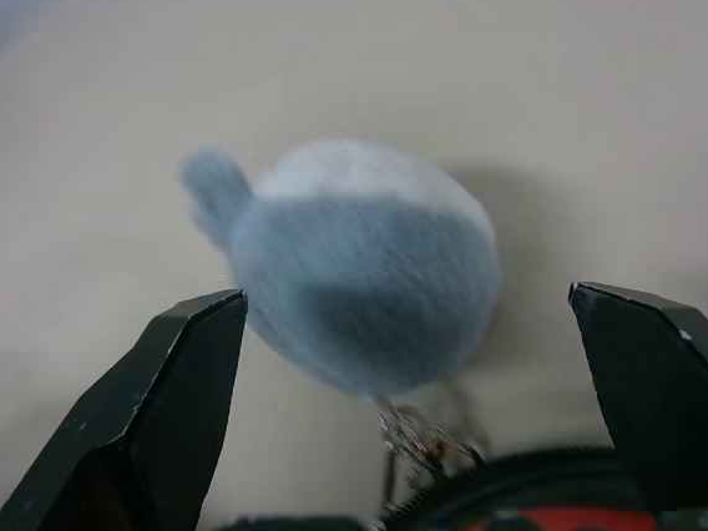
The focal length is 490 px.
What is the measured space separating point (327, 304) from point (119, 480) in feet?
0.241

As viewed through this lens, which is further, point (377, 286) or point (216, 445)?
point (377, 286)

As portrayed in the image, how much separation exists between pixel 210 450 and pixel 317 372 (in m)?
0.060

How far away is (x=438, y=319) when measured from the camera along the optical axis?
128 millimetres

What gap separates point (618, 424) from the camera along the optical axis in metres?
0.089

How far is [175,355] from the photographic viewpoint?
7.1 centimetres

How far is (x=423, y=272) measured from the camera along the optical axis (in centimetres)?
12.4

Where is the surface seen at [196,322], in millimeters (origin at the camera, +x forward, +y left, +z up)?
(80, 25, -9)

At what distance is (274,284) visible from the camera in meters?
0.132

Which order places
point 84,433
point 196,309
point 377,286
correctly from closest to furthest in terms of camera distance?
point 84,433 < point 196,309 < point 377,286

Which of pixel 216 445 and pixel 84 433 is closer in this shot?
pixel 84 433

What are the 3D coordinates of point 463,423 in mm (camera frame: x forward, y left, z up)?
(149, -33, -47)

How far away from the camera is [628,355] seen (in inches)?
3.35

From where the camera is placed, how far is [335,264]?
12.6 cm

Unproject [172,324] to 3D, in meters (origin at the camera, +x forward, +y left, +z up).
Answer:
(0.077, 0.029, -0.009)

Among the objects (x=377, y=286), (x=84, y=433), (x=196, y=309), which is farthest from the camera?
(x=377, y=286)

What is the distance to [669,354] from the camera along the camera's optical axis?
7.4 centimetres

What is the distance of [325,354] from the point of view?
135 mm

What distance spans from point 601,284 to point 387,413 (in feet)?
0.264

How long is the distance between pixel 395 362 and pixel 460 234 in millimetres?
38

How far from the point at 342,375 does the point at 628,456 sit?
73 millimetres

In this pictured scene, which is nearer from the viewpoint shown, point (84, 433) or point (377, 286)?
point (84, 433)

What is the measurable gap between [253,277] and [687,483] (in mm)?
102
